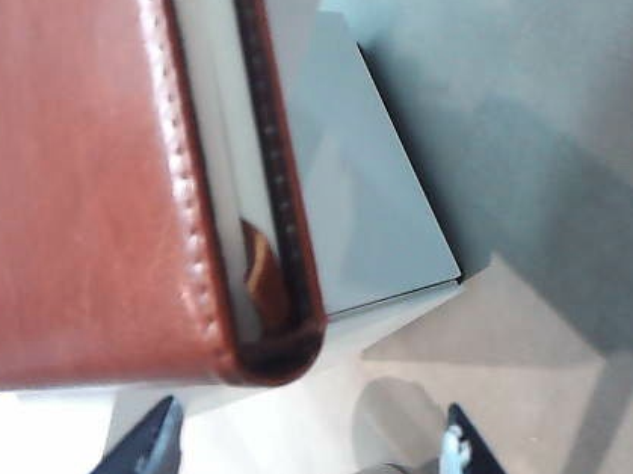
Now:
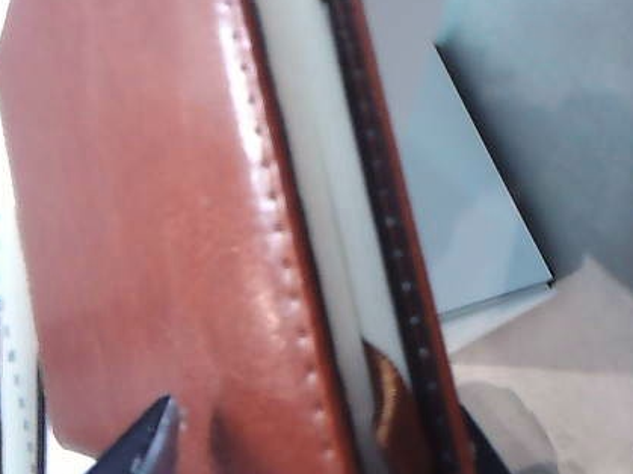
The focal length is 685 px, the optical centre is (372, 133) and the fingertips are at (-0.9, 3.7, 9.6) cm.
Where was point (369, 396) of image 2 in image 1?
[243, 256]
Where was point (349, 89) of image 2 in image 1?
[241, 26]
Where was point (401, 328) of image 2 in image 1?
[273, 212]
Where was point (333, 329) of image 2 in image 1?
[215, 205]
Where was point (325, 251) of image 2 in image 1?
[213, 147]
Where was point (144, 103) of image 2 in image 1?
[63, 37]
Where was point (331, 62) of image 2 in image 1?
[227, 3]
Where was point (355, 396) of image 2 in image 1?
[231, 254]
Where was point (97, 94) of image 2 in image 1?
[19, 35]
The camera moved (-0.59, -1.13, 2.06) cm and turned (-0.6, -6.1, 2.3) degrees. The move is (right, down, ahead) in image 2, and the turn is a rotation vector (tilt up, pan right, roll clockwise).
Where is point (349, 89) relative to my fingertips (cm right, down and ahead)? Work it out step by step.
Same point in image 1: (241, 26)
Lens distortion: small
Corrected for the turn = (241, 26) rotated by (0.6, 6.1, -2.3) degrees = (311, 24)
Parallax in y = 24 - 89 = -65 px
Pixels from centre = 24 - 133 = -109 px
Depth = (focal length · move down - pixels from centre · move ahead) / parallax = (685 · (-1.13) - (-109) · 2.06) / (-65) = (-774.05 - (-224.54)) / (-65) = -549.51 / (-65) = 8.5 cm
Right of the camera = (x - centre x) · depth / focal length = (349 - 372) · 8.5 / 685 = -0.3 cm
Down from the camera = (y - centre y) · depth / focal length = (89 - 133) · 8.5 / 685 = -0.5 cm
Offset = (right, down, depth) - fingertips = (-0.3, -0.5, 8.5) - (-0.9, 3.7, 9.6) = (0.6, -4.2, -1.1) cm
Between the fingers? no
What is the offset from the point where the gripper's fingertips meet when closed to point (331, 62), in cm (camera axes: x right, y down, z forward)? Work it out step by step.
Same point in image 1: (227, 3)
Lens distortion: small
Corrected for the turn = (227, 3) rotated by (0.6, 6.1, -2.3) degrees = (296, 2)
Parallax in y = 2 - 62 = -60 px
Pixels from centre = 2 - 133 = -131 px
Depth = (focal length · move down - pixels from centre · move ahead) / parallax = (685 · (-1.13) - (-131) · 2.06) / (-60) = (-774.05 - (-269.86)) / (-60) = -504.19 / (-60) = 8.4 cm
Right of the camera = (x - centre x) · depth / focal length = (331 - 372) · 8.4 / 685 = -0.5 cm
Down from the camera = (y - centre y) · depth / focal length = (62 - 133) · 8.4 / 685 = -0.9 cm
Offset = (right, down, depth) - fingertips = (-0.5, -0.9, 8.4) - (-0.9, 3.7, 9.6) = (0.4, -4.6, -1.2) cm
Between the fingers? no
